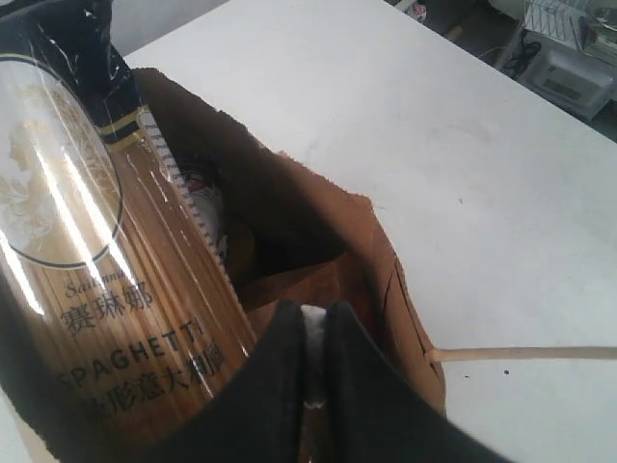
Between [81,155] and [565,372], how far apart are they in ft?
1.610

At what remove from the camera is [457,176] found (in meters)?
0.590

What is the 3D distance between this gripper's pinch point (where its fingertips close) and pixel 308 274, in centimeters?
12.1

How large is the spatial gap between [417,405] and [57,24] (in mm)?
175

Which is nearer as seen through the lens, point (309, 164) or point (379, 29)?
point (309, 164)

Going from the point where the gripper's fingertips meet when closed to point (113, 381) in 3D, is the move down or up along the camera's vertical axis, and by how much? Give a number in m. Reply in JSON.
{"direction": "down", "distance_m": 0.030}

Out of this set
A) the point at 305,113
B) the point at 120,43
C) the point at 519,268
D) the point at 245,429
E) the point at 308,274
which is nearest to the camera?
the point at 245,429

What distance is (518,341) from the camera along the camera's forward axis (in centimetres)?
48.3

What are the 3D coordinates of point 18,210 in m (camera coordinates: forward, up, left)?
(0.165, 0.000, 0.099)

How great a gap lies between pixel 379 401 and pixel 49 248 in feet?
0.454

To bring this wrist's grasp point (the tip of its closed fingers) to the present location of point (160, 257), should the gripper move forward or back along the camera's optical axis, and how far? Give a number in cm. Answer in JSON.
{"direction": "forward", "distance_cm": 5.6}

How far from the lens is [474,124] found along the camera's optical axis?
2.115 ft

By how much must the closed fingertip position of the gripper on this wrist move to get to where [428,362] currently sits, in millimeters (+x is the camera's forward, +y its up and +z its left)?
(56, -24, -43)

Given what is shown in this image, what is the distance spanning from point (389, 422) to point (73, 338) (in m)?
0.142

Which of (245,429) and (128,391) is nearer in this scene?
(245,429)

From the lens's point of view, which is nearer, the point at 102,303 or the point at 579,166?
the point at 102,303

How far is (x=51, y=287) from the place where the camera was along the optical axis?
16.9 cm

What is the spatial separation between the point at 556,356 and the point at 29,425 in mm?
485

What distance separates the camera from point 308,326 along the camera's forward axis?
10.1 centimetres

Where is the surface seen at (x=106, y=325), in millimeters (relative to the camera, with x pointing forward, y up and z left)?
(172, -41, 72)

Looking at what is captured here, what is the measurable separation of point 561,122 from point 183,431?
28.81 inches

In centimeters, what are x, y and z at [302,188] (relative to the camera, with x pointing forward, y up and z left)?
(22.9, 1.0, 0.3)

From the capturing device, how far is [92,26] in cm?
18.1

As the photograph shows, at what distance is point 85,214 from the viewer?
0.168m

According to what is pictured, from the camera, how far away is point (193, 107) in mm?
252

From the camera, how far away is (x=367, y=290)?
260mm

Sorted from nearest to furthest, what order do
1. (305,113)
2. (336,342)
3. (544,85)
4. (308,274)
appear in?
(336,342) < (308,274) < (305,113) < (544,85)
